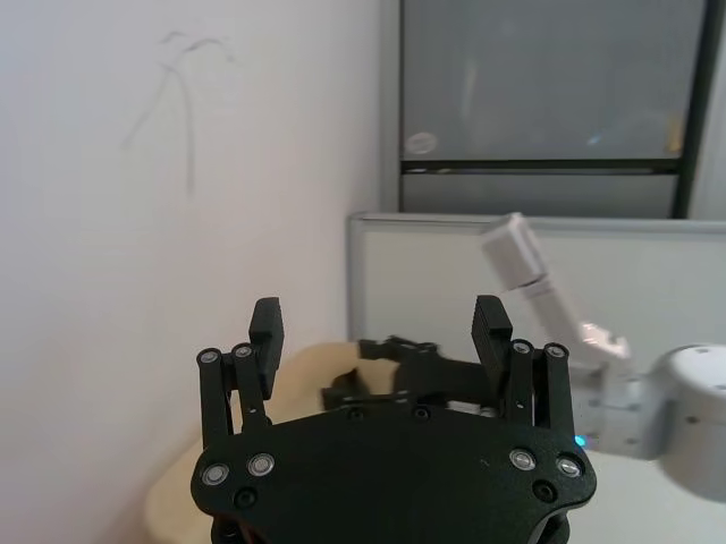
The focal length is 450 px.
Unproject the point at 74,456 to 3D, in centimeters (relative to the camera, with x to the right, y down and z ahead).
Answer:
(-21.7, 13.8, 33.4)

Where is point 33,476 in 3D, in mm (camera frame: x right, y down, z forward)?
(-225, 139, 302)

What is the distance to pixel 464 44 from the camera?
1286 mm

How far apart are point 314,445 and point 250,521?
0.074 feet

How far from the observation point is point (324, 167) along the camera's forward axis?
0.80m

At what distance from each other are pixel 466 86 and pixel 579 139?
1.172 ft

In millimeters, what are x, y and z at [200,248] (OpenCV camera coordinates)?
(-172, -26, 475)

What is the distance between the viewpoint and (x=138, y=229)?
39.0cm

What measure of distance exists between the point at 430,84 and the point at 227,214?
102.8cm

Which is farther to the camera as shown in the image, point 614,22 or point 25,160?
point 614,22

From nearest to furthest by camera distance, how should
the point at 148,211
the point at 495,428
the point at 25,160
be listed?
the point at 495,428
the point at 25,160
the point at 148,211

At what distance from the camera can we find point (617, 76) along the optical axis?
3.906 feet

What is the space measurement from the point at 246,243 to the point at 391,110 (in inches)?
31.38

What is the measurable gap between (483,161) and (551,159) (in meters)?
0.19

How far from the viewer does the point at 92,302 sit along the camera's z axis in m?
0.35

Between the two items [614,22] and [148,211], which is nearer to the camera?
[148,211]

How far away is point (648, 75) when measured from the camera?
116.4cm

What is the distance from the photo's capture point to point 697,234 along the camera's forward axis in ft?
2.45

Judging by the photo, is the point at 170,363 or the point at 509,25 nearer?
the point at 170,363

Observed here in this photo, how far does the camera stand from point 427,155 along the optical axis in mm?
1396

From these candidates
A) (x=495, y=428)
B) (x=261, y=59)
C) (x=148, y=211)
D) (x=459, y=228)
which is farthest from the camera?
(x=459, y=228)

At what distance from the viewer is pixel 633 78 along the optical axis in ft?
3.86

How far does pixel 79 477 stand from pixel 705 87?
1479 millimetres
